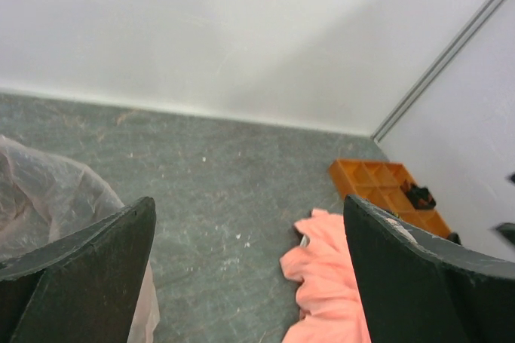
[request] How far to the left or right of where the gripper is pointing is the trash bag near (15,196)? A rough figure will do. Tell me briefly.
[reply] That's 21 cm to the left.
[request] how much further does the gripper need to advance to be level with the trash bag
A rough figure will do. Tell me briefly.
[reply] The trash bag: 9 cm.
